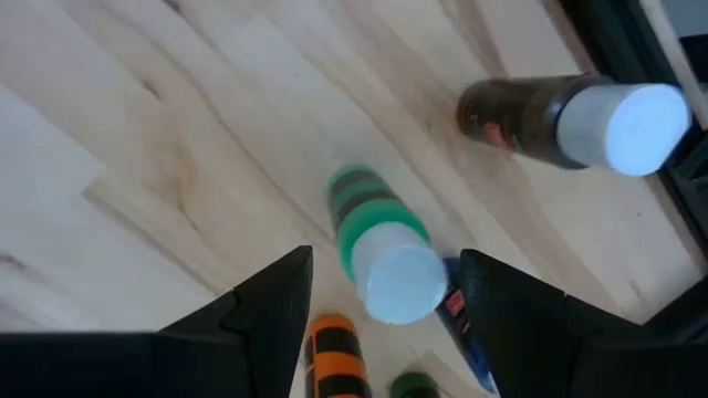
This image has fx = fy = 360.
### Locate the orange bottle near (340, 356) first; is the dark brown bottle near (575, 119) on its left or right side in the image?
1. right 2. left
1.

### With the dark brown bottle near (575, 119) as reference, select right or left: where is the green paint bottle near (376, 245) in the image?
1. right 2. left
2.

### does moving the orange bottle near (340, 356) to the dark brown bottle near (575, 119) mean bringing it closer to the camera or farther from the camera?
1. farther 2. closer
2.

### Is the green paint bottle near (376, 245) supposed to come closer to the camera or go farther from the camera to get to the orange bottle near (340, 356)?
1. closer 2. farther
2.

### Please state whether the orange bottle near (340, 356) is down or up from the dark brown bottle near (575, 119) in the image frame.
1. down 2. up
1.

### To place the dark brown bottle near (575, 119) at the green paint bottle near (376, 245), would a person move it down or up in the picture?
1. down 2. up
1.

